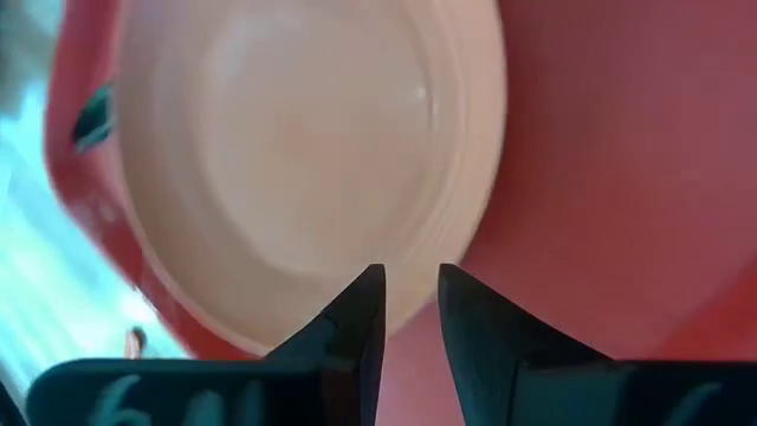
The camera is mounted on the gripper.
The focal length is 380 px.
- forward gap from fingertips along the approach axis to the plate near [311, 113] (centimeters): 13
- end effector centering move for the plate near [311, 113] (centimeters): left by 5, up by 4
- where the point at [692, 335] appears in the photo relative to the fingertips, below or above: below
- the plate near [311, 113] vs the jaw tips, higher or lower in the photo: higher
